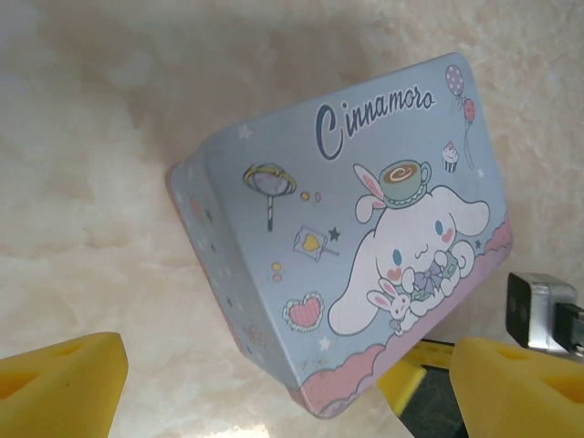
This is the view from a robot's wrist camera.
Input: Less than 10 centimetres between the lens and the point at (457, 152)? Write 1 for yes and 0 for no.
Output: 0
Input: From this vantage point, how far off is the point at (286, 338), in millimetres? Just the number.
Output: 140
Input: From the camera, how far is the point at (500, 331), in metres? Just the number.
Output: 0.350
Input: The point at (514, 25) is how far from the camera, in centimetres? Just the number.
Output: 37.4
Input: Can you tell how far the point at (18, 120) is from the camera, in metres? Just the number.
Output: 0.160
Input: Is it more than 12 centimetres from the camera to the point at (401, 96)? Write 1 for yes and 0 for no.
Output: 1
